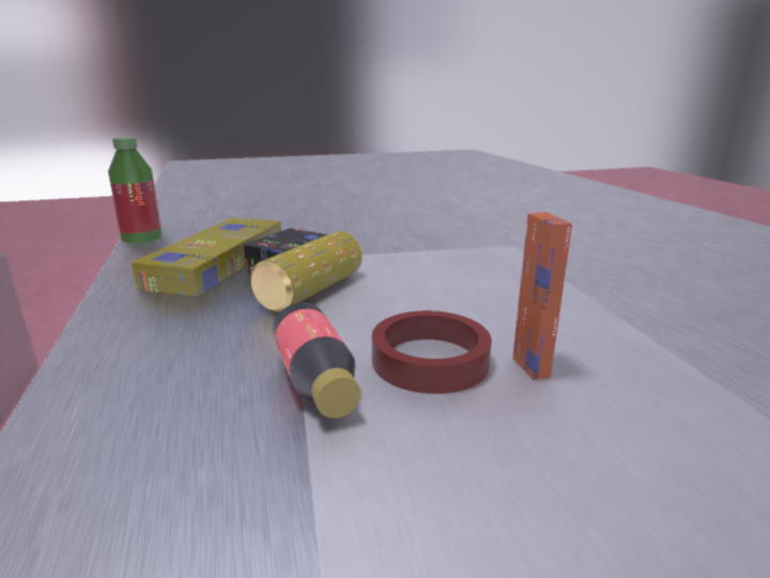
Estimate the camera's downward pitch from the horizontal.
About 22°.
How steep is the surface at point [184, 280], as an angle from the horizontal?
About 90°.
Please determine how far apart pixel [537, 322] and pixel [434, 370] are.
About 9cm.
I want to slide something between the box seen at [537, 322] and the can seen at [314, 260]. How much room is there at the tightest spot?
About 21cm.
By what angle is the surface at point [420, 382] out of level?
About 90°.
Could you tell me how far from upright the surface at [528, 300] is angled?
About 0°.
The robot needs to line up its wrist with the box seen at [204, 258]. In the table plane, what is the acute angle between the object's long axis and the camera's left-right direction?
About 75°.
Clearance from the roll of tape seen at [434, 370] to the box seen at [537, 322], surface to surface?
About 2cm.
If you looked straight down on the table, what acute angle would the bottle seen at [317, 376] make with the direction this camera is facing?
About 22°.
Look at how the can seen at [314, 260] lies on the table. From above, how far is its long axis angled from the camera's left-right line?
About 60°.
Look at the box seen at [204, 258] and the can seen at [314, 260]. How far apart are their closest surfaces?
About 7cm.
